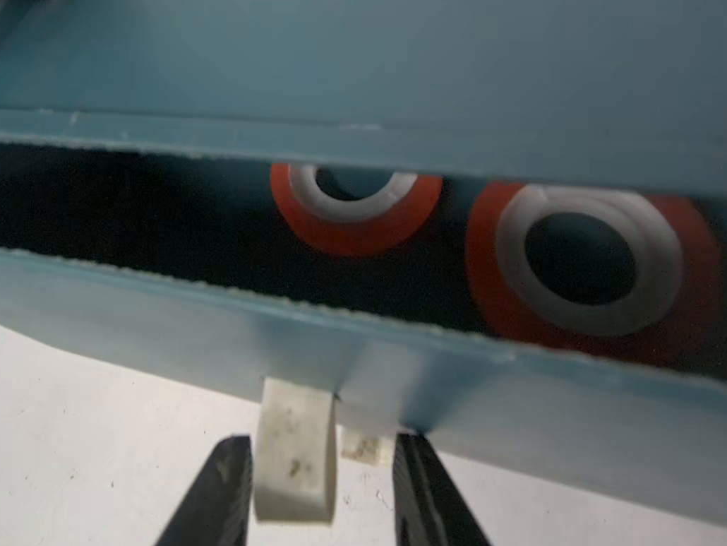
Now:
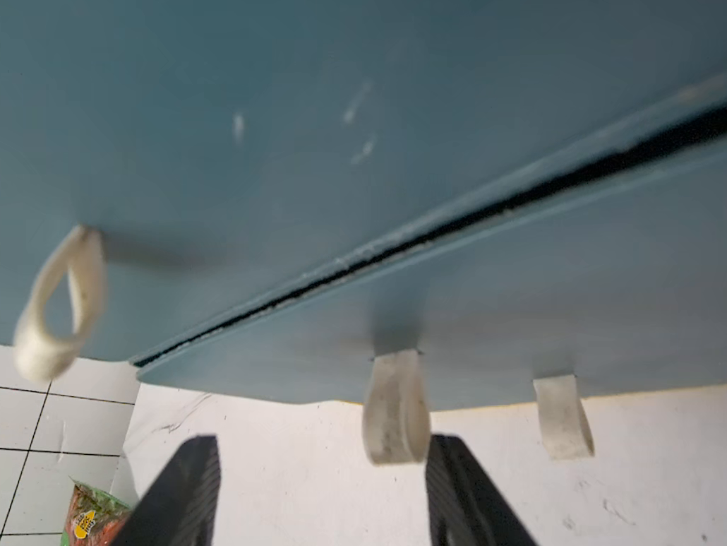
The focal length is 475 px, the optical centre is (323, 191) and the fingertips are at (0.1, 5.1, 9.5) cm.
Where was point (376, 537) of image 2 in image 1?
[166, 475]
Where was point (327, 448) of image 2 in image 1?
[135, 385]
